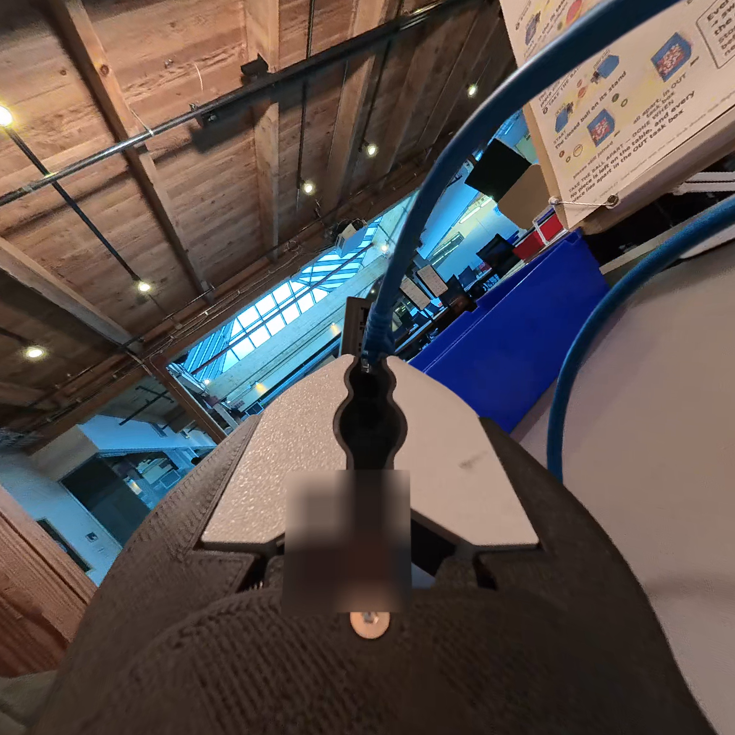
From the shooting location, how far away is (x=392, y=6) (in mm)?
3617

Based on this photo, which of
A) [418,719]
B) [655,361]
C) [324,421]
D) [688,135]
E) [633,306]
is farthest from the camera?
[633,306]

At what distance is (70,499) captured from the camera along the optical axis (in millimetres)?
4470

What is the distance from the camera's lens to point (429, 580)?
0.737 ft

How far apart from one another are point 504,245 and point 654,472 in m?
4.65

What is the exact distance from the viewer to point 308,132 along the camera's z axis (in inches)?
168.20

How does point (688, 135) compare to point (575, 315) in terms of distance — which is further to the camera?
point (575, 315)

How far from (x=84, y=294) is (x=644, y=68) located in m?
4.84

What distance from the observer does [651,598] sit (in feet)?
0.42

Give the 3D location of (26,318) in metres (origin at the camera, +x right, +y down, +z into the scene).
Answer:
(-3.412, -0.470, 3.451)

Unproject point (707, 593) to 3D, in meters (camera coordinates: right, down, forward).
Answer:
(0.122, 0.081, 0.116)

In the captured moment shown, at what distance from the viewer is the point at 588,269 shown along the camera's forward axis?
1.283 ft

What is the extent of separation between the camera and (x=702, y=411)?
18.5 cm

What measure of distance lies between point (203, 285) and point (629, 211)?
520.4 cm

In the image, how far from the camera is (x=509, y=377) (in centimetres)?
33.5

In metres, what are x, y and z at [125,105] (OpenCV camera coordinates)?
(-1.593, -1.716, 2.328)

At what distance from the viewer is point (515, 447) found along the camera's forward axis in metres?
0.08

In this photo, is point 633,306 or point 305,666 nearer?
point 305,666

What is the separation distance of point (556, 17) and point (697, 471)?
485mm

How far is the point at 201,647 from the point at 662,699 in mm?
63

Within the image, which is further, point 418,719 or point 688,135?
point 688,135

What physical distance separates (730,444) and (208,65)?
3.83 m

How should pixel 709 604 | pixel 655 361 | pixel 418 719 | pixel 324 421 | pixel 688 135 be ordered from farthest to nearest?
pixel 688 135 > pixel 655 361 > pixel 709 604 > pixel 324 421 > pixel 418 719
